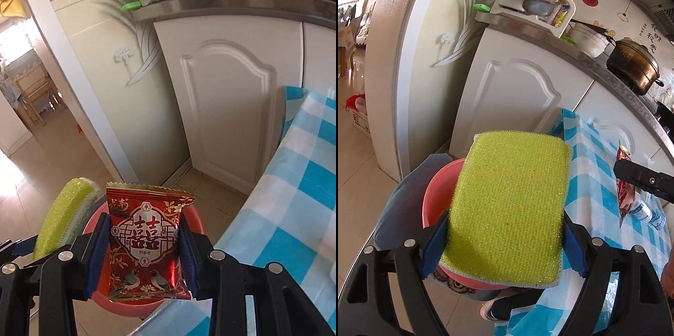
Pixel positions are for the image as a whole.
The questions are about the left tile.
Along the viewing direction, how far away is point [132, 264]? 0.098 m.
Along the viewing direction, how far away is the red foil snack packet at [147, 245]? 0.101 m.
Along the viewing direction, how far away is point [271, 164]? 0.235 m.
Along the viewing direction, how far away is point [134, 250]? 0.100 m.
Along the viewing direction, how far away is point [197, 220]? 0.294 m.
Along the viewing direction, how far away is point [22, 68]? 1.511 m.
